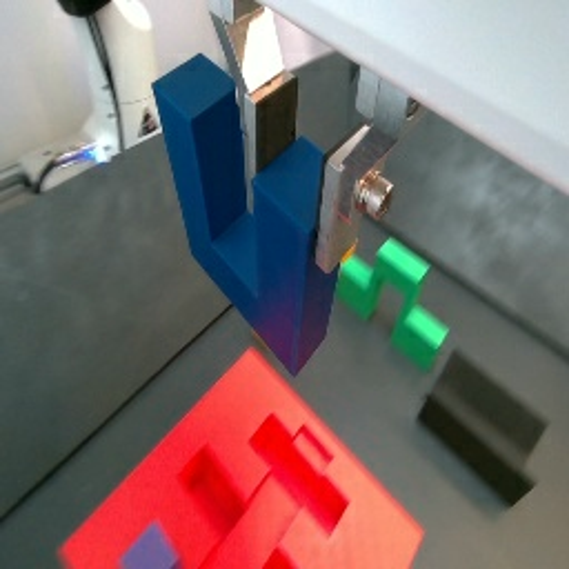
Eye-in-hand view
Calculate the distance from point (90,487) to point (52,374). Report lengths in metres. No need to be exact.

0.10 m

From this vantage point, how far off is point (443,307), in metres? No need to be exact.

0.55 m

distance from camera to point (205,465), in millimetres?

372 mm

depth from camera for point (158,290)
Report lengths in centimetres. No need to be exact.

46 cm

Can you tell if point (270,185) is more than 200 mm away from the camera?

No

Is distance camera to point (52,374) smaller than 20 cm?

No

